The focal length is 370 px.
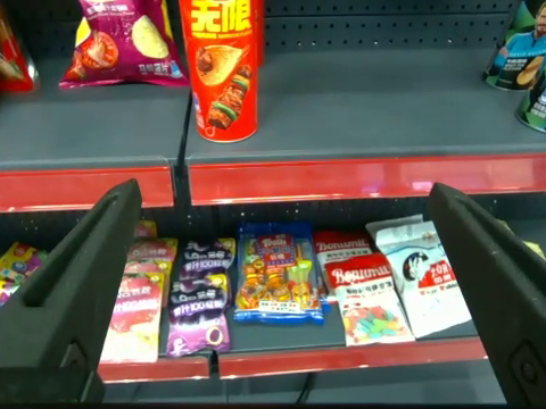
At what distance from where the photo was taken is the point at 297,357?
0.64 m

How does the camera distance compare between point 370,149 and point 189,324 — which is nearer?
point 370,149

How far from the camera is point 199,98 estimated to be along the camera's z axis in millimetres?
360

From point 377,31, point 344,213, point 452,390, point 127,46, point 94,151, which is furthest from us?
point 452,390

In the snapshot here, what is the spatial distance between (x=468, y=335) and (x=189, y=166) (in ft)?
2.00

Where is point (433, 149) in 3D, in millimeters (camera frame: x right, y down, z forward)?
(163, -55, 381)

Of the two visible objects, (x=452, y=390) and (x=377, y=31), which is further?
(x=452, y=390)

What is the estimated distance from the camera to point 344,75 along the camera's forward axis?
523mm

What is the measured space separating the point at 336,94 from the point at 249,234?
15.20 inches

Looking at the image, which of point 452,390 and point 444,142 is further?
point 452,390

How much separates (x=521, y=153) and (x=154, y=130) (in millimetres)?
383

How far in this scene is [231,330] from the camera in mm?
650

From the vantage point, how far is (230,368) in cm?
63.2

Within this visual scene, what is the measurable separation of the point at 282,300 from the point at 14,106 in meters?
0.50

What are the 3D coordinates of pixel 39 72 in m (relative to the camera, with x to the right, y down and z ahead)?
(-0.326, -0.185, 0.508)

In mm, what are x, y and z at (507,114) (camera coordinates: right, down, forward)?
(275, -106, 445)

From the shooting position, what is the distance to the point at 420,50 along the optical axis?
601mm

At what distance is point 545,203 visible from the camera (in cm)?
88.7

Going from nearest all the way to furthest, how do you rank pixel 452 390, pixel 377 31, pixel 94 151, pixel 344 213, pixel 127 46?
1. pixel 94 151
2. pixel 127 46
3. pixel 377 31
4. pixel 344 213
5. pixel 452 390

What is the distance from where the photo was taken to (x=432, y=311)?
68.8 centimetres

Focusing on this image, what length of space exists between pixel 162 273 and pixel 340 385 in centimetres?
60.0

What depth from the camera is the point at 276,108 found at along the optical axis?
0.44 meters

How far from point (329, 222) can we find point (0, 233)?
71.8 centimetres
